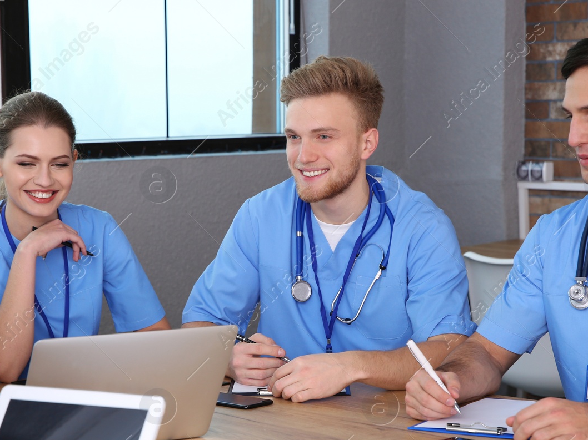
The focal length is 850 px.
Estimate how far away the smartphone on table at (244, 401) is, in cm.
177.6
